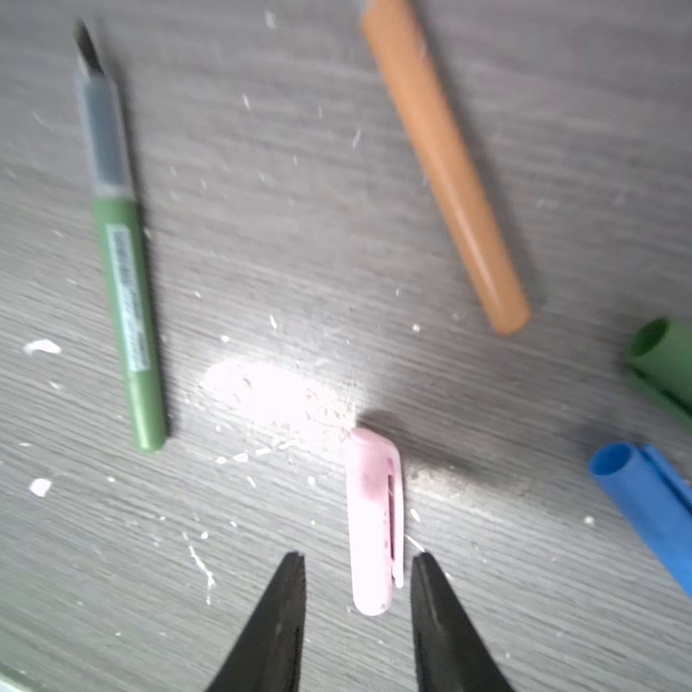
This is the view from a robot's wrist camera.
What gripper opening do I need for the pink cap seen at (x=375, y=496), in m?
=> 0.018 meters
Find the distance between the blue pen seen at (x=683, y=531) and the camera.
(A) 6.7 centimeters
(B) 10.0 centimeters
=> B
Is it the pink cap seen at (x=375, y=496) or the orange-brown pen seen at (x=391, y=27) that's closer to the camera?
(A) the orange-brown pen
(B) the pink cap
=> A
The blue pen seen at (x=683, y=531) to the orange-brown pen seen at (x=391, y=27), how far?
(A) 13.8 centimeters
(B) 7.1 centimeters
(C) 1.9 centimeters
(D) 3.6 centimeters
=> A
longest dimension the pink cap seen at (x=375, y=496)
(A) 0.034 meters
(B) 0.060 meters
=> B
